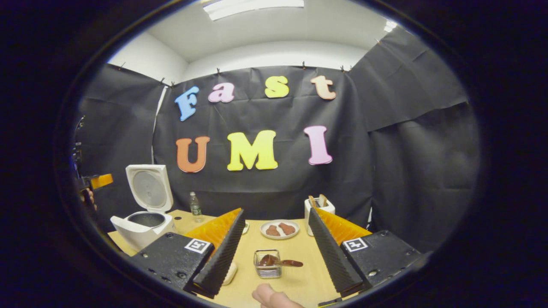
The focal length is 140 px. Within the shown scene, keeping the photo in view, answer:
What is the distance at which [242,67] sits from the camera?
1.128 m

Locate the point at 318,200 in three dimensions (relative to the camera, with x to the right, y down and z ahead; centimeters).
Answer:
(22.8, 26.4, 66.9)

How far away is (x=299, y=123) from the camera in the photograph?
0.968 metres

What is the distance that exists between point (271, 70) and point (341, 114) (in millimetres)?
781

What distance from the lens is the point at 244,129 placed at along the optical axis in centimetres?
98.9

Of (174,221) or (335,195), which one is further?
(335,195)

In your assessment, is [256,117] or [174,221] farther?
[256,117]

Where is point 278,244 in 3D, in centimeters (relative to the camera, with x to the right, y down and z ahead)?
(1.4, 44.0, 48.4)

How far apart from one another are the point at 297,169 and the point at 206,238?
846 millimetres

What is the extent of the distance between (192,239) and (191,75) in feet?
8.207

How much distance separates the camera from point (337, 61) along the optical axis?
49.95 inches

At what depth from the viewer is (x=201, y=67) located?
59.55 inches

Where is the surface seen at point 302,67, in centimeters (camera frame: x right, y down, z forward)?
(27.2, -100.8, 108.0)

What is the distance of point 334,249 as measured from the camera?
2.78 inches

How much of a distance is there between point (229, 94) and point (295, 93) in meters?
0.562

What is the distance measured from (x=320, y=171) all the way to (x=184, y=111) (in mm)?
1298

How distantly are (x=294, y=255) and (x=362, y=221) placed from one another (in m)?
0.780

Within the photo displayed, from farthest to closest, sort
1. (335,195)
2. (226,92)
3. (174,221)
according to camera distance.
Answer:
(226,92) → (335,195) → (174,221)

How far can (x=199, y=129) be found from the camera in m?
0.984

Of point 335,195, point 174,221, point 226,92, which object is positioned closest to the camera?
point 174,221

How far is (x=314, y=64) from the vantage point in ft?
3.837

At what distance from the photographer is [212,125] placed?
0.989 metres

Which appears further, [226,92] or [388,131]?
[226,92]
